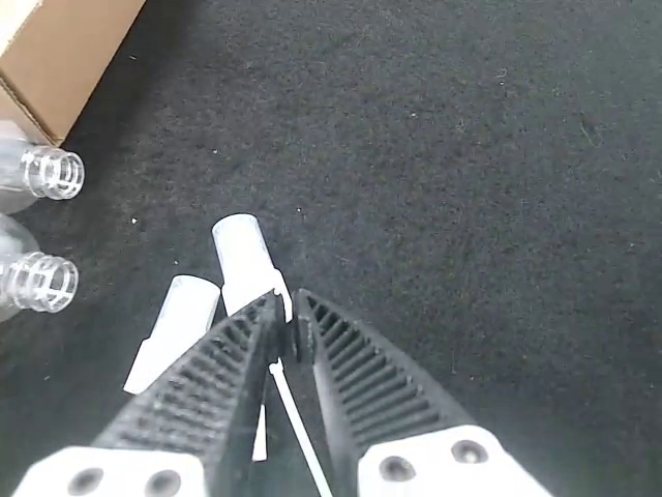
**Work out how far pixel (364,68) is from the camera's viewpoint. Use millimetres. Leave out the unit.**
217

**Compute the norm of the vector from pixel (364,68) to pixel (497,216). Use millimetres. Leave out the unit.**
92

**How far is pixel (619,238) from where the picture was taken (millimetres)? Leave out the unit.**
179

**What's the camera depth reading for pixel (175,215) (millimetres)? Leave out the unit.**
186

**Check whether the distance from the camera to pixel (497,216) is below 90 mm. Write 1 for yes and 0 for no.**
0

